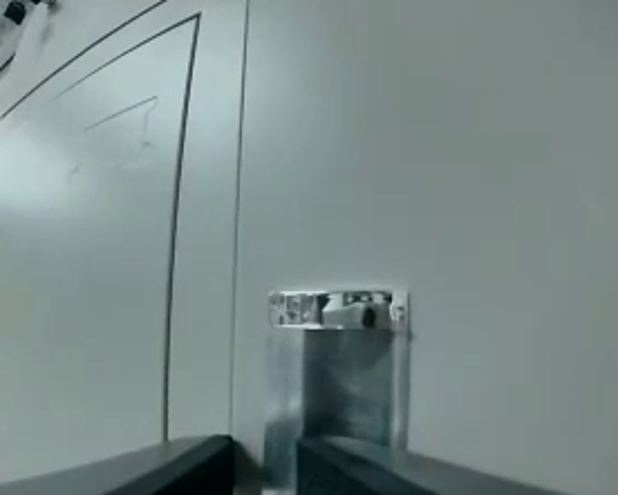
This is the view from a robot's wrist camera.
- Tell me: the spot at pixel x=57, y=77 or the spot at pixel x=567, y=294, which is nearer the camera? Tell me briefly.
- Pretty sure it's the spot at pixel x=567, y=294.
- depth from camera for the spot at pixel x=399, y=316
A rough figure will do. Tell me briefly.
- About 9cm.
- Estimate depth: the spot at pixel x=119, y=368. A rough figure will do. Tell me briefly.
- Close to 12cm.
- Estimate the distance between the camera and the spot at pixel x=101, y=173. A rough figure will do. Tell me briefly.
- Roughly 15cm from the viewpoint.
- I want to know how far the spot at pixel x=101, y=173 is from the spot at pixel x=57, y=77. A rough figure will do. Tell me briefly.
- I'd say 14cm.
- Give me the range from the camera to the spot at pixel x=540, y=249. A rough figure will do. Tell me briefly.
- Roughly 8cm from the viewpoint.
